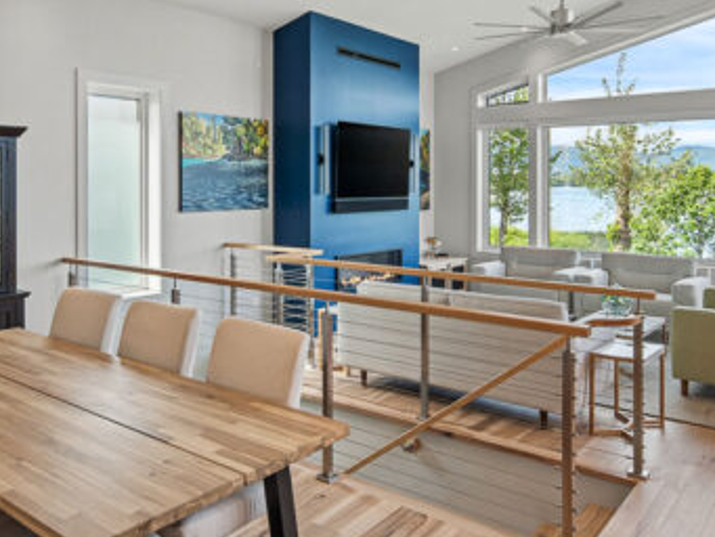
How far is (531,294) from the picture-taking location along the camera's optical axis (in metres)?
7.47

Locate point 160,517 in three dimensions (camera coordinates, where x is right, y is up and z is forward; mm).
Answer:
(-421, -529, 1477)

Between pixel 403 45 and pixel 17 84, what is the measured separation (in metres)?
4.53

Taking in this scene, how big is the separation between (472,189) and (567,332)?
718 cm

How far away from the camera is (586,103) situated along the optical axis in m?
8.57

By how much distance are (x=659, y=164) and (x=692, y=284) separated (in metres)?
2.42

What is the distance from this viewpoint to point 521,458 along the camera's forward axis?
405 cm

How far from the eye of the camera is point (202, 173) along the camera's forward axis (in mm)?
6054

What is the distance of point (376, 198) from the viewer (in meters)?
7.52

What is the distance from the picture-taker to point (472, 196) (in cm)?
950

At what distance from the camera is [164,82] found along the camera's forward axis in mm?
5719

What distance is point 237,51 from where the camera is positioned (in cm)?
641

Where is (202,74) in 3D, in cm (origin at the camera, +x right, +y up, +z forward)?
(-134, 167, 605)

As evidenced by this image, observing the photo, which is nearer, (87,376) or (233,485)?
(233,485)

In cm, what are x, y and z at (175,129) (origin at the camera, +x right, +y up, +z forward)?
(-152, 116, 582)

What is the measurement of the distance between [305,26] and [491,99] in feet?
11.9

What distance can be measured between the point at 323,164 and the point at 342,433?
16.2ft

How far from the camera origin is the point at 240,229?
21.3 ft

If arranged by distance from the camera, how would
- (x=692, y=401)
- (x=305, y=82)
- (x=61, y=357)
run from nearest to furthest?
1. (x=61, y=357)
2. (x=692, y=401)
3. (x=305, y=82)

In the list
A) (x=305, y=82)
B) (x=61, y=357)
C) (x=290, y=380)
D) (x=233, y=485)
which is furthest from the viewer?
(x=305, y=82)

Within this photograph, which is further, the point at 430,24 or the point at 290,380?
the point at 430,24

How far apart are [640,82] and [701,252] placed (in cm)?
201

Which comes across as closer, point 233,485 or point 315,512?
point 233,485
